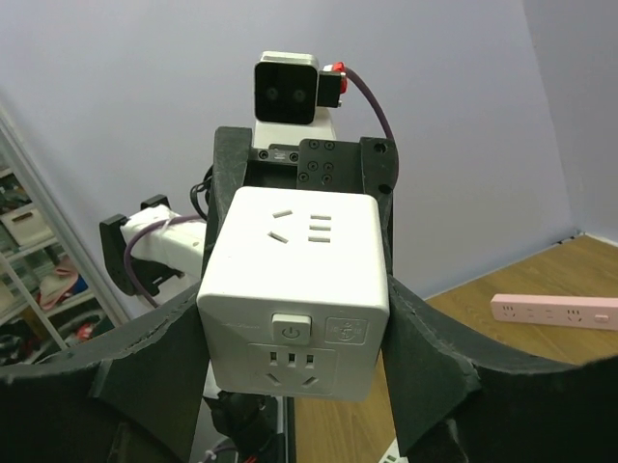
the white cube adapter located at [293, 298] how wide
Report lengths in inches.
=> approx. 2.2 inches
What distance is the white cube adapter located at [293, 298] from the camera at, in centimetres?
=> approx. 11.1 centimetres
